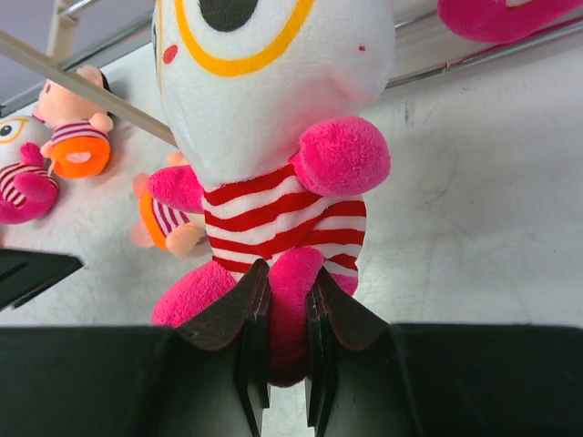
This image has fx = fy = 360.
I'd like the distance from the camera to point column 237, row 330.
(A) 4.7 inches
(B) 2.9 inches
(B)
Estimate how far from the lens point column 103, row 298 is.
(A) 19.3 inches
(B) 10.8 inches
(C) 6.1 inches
(A)
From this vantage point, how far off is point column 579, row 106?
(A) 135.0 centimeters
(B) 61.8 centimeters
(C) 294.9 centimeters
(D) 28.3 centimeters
(D)
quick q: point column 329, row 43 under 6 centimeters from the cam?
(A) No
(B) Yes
(A)
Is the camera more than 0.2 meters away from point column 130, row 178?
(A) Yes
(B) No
(A)
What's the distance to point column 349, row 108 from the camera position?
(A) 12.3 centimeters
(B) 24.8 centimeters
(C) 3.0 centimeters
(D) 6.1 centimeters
(A)
